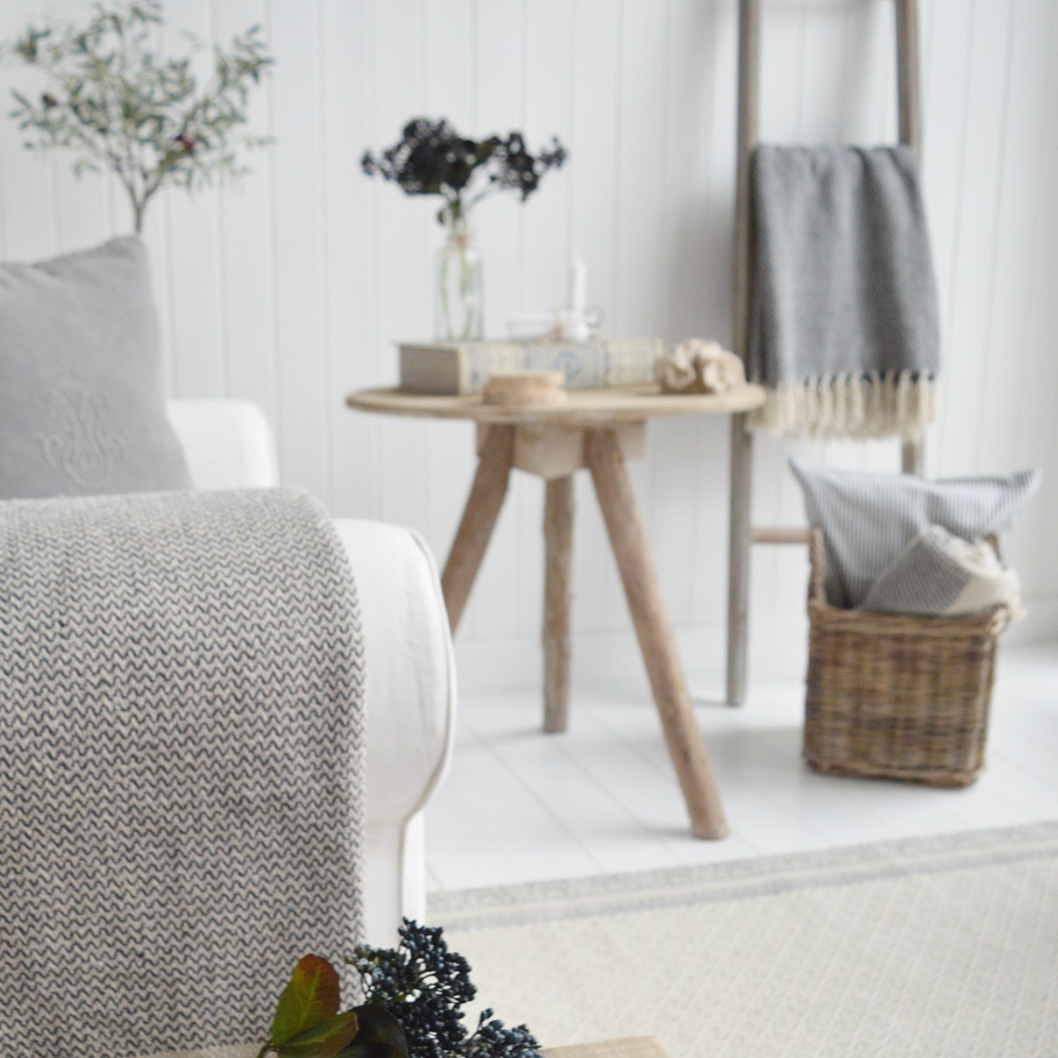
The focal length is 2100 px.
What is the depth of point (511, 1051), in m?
1.744
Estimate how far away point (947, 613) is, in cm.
317.7
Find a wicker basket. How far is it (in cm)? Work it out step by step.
Location: (897, 690)
Endpoints: (811, 635), (984, 746)
Apparent size = sqrt((984 - 811)**2 + (746 - 635)**2) = 206 px
Real size ~ 31.8 cm
Distance = focal length * real size / apparent size = 2100 * 31.8 / 206 = 324.2 cm
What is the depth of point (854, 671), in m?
3.253
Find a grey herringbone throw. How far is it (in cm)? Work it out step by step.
Location: (842, 291)
Endpoints: (828, 147), (853, 435)
Apparent size = sqrt((853 - 828)**2 + (435 - 147)**2) = 289 px
Real size ~ 49.8 cm
Distance = focal length * real size / apparent size = 2100 * 49.8 / 289 = 361.9 cm
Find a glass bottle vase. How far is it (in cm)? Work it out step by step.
Location: (458, 287)
Endpoints: (458, 340), (460, 221)
Apparent size = sqrt((460 - 458)**2 + (340 - 221)**2) = 119 px
Real size ~ 18.6 cm
Distance = focal length * real size / apparent size = 2100 * 18.6 / 119 = 328.2 cm
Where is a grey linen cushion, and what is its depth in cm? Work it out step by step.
Location: (898, 517)
Endpoints: (823, 531), (1039, 486)
Apparent size = sqrt((1039 - 823)**2 + (531 - 486)**2) = 221 px
Real size ~ 34.8 cm
Distance = focal length * real size / apparent size = 2100 * 34.8 / 221 = 330.7 cm
